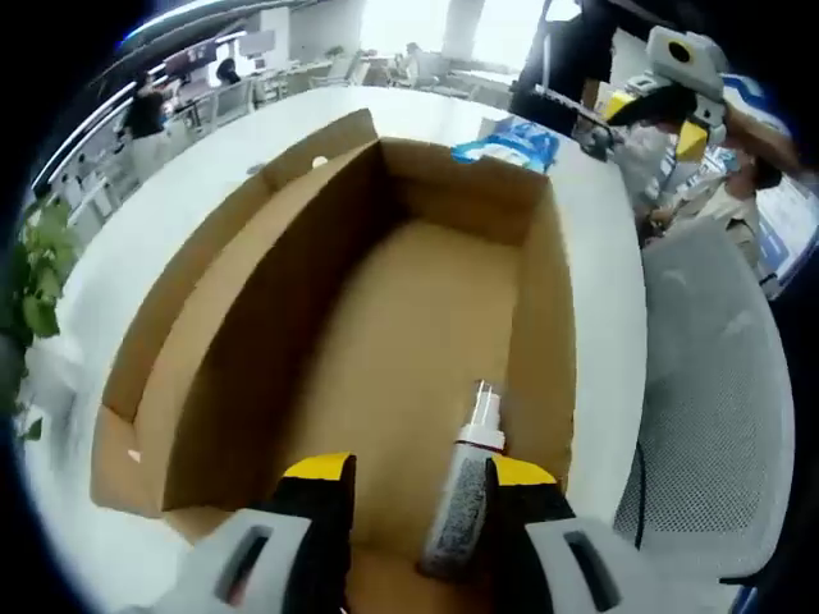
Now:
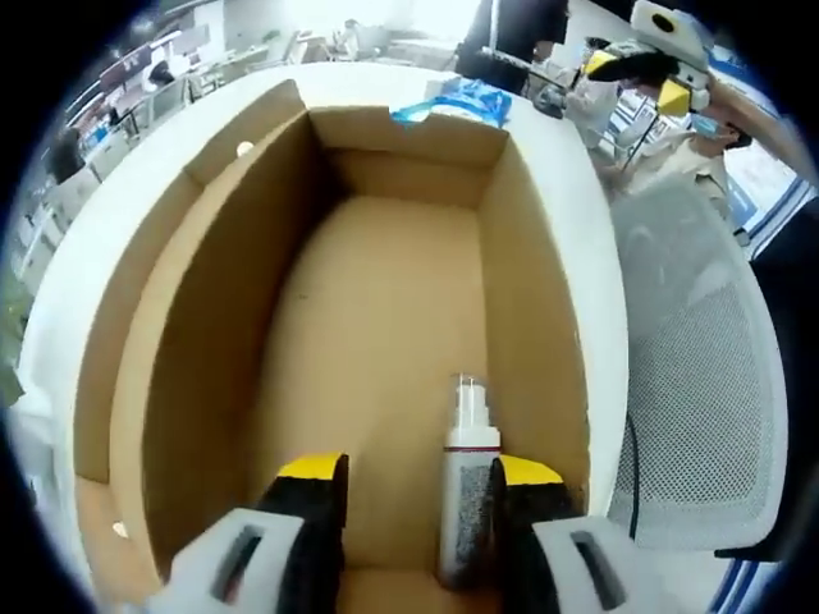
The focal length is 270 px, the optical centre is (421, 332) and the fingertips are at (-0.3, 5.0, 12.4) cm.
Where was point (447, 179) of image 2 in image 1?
[493, 215]
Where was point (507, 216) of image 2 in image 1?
[538, 255]
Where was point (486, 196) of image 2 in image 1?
[525, 234]
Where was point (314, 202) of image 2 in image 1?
[375, 221]
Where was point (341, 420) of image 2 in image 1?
[369, 418]
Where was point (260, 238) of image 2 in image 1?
[327, 246]
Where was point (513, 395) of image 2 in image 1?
[521, 406]
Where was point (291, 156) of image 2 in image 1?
[361, 178]
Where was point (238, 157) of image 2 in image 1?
[313, 170]
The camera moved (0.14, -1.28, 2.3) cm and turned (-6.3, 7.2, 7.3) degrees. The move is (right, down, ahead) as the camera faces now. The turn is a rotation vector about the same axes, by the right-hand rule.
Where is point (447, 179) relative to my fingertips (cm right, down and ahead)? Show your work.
Match in image 1: (493, 215)
Lens distortion: too large to triangulate
Depth by eye: about 19.5 cm
Right of the camera: about 2.1 cm
Down from the camera: about -12.6 cm
From the fingertips = (right, down, depth) - fingertips = (2.1, -12.6, 19.5) - (-0.3, 5.0, 12.4) = (2.4, -17.6, 7.1) cm
If I closed now, would that point be between the fingertips? no
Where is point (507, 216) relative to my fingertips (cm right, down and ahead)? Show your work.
Match in image 1: (538, 255)
Lens distortion: too large to triangulate
Depth by eye: about 15.8 cm
Right of the camera: about 5.6 cm
Down from the camera: about -7.6 cm
From the fingertips = (right, down, depth) - fingertips = (5.6, -7.6, 15.8) - (-0.3, 5.0, 12.4) = (5.9, -12.6, 3.4) cm
If I closed now, would that point be between the fingertips? no
